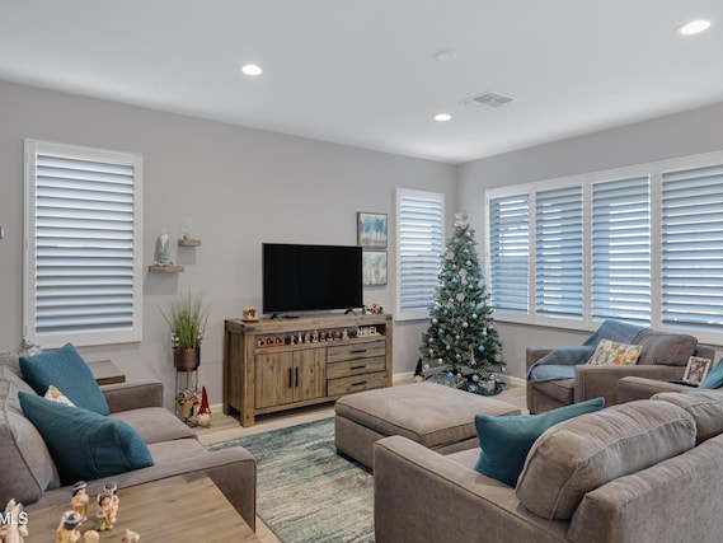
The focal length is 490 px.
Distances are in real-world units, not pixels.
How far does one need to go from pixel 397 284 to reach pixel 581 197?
221 cm

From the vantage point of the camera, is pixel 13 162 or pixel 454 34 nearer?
pixel 454 34

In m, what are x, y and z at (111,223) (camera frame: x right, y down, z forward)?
(-2.08, -0.40, 3.96)

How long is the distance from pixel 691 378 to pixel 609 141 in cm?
254

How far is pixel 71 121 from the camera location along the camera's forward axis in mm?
3823

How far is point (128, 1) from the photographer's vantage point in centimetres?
251

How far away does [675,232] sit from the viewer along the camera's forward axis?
4.47 m

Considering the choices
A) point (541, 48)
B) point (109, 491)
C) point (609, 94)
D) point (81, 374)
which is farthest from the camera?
point (609, 94)

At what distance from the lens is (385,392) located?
3.56 meters

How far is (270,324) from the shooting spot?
4.36 m

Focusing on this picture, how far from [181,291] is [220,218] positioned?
0.78 meters

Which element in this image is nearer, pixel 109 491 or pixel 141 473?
pixel 109 491

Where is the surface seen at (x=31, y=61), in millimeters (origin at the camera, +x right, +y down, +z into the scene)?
(-2258, -1432, 3237)

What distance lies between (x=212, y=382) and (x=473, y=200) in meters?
3.89

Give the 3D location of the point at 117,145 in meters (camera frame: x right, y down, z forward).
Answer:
(-2.06, -1.06, 4.02)

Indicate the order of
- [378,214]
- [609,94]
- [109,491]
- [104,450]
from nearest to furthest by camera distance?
[109,491] < [104,450] < [609,94] < [378,214]

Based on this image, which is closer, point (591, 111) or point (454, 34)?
point (454, 34)

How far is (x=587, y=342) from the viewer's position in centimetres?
471

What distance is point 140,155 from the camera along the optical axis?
4117mm

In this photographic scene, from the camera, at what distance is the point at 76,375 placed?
2.55 m

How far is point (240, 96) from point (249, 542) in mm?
3423

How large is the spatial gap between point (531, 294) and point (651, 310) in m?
1.25

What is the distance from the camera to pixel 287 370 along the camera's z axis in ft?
14.6
